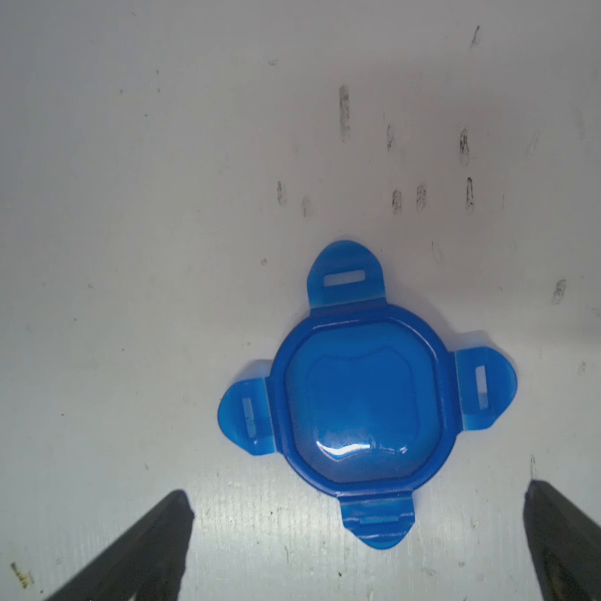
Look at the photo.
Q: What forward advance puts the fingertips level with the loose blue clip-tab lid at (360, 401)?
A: 5 cm
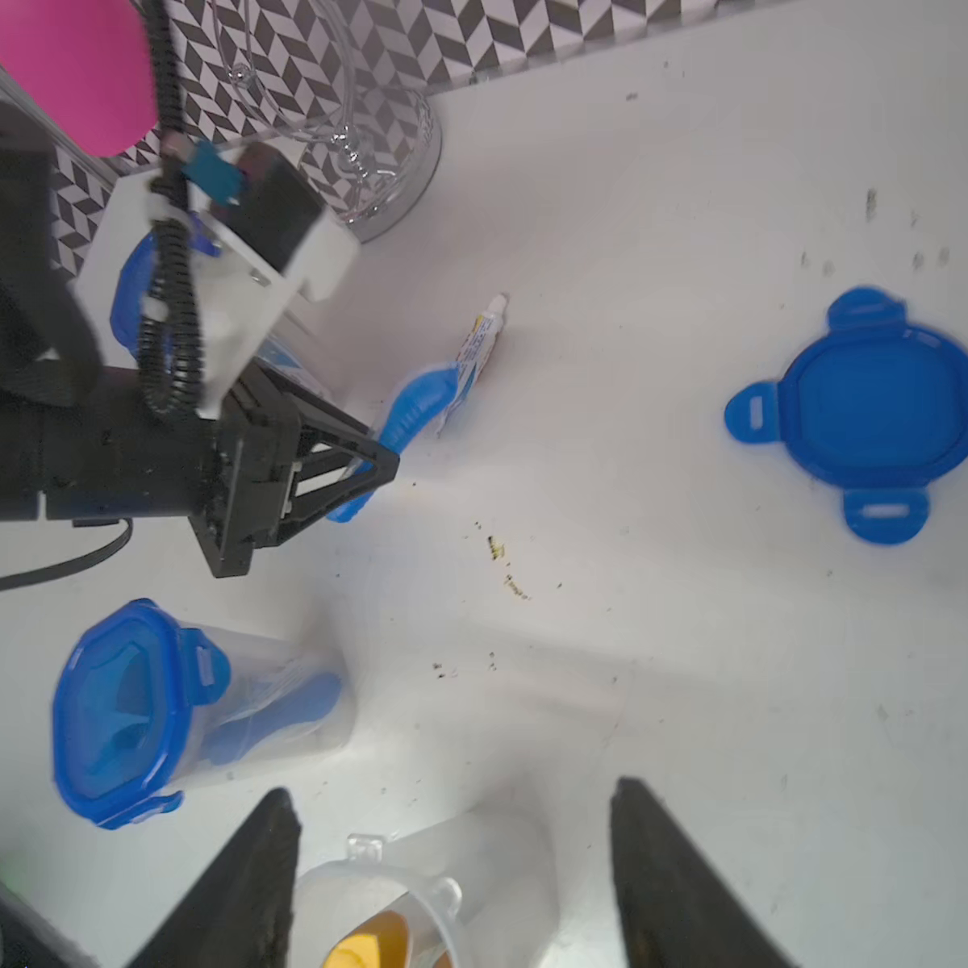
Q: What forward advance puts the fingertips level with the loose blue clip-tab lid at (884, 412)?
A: 19 cm
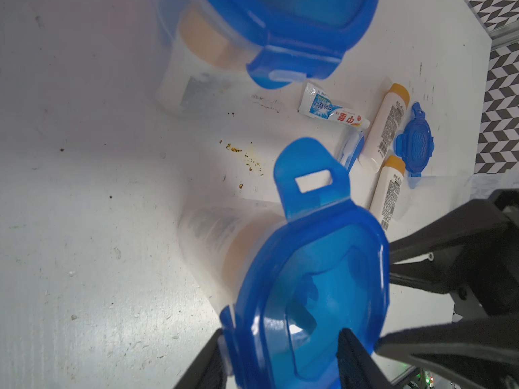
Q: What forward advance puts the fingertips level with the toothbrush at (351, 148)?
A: 23 cm
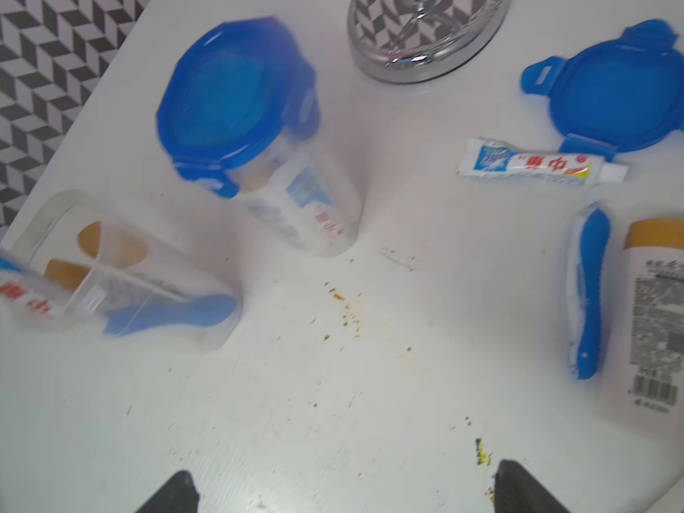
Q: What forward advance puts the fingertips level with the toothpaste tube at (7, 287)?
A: 10 cm
